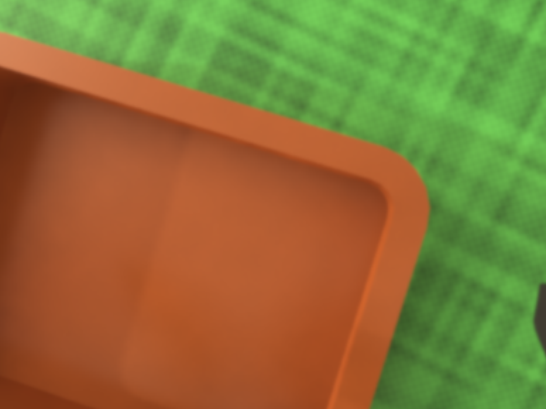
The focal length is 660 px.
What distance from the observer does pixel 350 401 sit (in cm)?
13.0

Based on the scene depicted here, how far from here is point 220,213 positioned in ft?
0.508

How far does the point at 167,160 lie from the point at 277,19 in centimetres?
4.2

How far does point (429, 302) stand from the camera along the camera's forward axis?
0.498 ft

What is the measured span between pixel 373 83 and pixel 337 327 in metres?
0.057

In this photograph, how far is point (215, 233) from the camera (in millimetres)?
155

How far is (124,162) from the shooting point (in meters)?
0.158

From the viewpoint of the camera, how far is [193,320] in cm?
15.5

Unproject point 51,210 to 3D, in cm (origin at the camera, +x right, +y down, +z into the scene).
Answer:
(-5.3, 0.2, 16.0)

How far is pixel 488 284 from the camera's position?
0.150 metres

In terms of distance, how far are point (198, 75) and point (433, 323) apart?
81mm

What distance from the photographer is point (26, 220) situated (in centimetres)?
16.1

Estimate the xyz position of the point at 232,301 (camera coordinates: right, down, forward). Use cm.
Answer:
(-1.0, 2.3, 15.4)

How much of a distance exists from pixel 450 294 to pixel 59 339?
93mm
